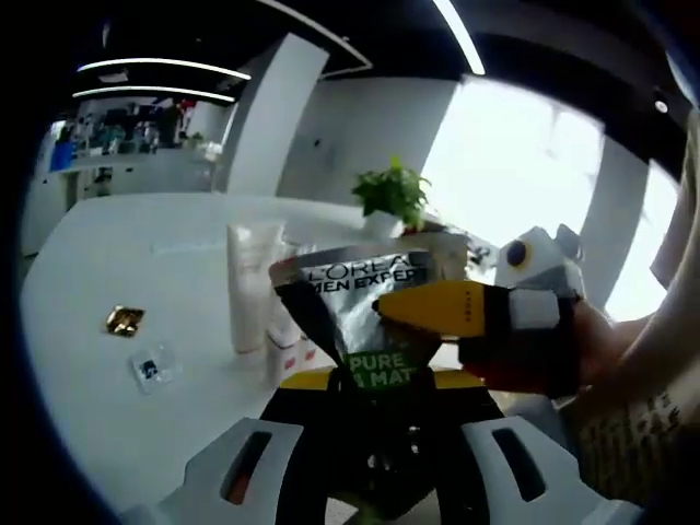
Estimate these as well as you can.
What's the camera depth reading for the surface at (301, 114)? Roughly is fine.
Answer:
Approx. 7 feet
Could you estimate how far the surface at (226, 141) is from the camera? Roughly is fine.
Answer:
Approx. 7 feet
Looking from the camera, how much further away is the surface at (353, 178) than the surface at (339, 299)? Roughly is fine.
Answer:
Approx. 8 feet
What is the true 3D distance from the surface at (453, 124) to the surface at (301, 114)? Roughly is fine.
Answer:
Approx. 6 feet
